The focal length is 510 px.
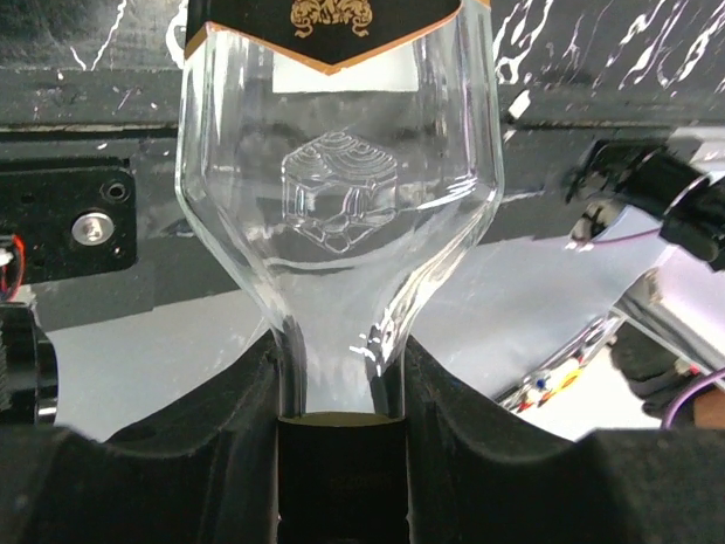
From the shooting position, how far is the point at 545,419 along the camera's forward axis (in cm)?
107.6

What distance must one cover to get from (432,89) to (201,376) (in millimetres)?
357

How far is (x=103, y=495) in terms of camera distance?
0.043 m

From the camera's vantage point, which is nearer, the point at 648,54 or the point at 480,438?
the point at 480,438

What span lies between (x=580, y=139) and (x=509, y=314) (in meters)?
0.250

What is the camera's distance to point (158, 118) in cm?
25.3

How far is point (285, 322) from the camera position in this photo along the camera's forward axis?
0.341 ft

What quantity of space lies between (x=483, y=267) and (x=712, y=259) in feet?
0.678

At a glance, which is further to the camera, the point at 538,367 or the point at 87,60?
the point at 538,367

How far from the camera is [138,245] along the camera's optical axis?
293mm

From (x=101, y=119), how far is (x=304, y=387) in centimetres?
20.1

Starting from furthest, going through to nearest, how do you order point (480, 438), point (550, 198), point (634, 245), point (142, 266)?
1. point (634, 245)
2. point (550, 198)
3. point (142, 266)
4. point (480, 438)

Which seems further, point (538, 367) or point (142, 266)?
point (538, 367)

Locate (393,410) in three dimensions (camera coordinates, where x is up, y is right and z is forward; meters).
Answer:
(-0.029, 0.006, 0.106)

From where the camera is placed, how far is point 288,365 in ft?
0.354

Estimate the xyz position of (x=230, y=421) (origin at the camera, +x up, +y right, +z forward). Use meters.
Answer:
(-0.023, -0.020, 0.077)

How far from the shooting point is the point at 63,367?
1.064 feet

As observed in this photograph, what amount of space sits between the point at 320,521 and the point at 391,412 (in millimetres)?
25

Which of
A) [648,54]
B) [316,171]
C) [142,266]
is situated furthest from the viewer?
[648,54]

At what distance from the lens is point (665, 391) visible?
1.526 metres

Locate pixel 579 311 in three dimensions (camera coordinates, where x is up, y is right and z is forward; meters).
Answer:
(-0.061, 0.331, 0.779)

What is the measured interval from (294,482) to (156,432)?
3.8cm

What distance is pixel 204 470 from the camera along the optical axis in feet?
0.199
